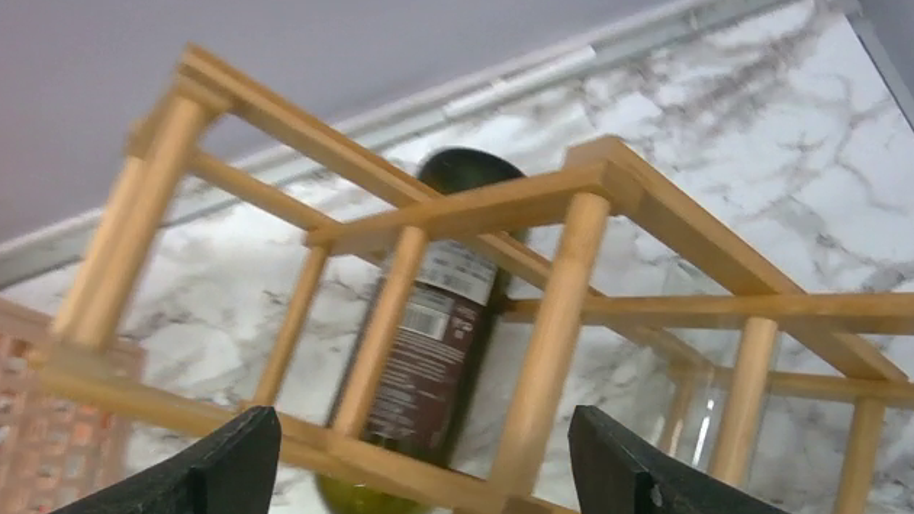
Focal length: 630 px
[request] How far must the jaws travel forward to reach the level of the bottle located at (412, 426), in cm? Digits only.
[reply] 8.6
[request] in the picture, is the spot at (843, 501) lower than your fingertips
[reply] yes
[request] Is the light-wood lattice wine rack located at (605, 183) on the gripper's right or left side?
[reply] right
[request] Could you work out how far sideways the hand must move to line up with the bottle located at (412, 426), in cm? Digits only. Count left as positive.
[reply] +1.2
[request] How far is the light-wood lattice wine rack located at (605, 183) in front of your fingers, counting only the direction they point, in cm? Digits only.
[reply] 7.8
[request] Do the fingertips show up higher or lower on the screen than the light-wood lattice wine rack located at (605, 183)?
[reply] lower
